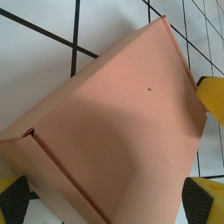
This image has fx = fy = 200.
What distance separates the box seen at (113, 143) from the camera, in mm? 97 mm
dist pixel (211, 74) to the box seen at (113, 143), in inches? 13.0 in
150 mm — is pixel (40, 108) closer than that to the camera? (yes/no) Yes
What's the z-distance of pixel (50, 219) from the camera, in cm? 10.9 cm
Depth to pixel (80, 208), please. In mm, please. 79 mm
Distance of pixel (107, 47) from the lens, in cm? 17.0 cm
